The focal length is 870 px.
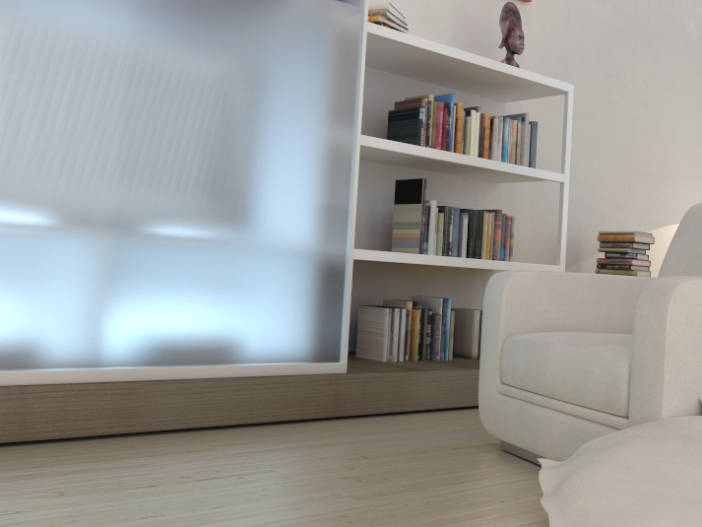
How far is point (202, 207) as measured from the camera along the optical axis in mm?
2821

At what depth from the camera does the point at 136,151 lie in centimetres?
267

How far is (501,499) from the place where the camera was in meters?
2.15

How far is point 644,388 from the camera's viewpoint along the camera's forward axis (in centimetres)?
210

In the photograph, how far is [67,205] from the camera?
2.54 m

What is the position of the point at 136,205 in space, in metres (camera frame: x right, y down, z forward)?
(-0.66, -0.18, 2.68)

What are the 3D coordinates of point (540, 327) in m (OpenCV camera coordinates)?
(0.61, 0.21, 2.83)

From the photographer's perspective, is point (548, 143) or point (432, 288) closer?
point (432, 288)

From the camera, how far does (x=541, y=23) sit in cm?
495

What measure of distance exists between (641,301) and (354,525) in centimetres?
89

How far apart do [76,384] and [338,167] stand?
3.92 ft

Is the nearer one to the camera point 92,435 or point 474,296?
point 92,435

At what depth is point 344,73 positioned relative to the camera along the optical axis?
3177mm

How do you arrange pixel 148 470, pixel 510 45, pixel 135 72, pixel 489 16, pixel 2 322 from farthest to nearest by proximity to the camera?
pixel 489 16 > pixel 510 45 > pixel 135 72 > pixel 2 322 > pixel 148 470

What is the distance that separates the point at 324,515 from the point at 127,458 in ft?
2.30

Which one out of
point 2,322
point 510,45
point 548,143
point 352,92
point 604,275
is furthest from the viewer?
point 548,143

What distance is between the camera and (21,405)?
2.45 m

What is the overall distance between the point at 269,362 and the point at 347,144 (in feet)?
2.77

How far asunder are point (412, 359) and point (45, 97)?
199 centimetres

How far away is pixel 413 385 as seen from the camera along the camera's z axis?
3.40m

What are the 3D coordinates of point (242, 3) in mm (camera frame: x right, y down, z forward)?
(-361, -867, 2892)

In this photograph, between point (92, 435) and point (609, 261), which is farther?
point (609, 261)

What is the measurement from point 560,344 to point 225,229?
114cm
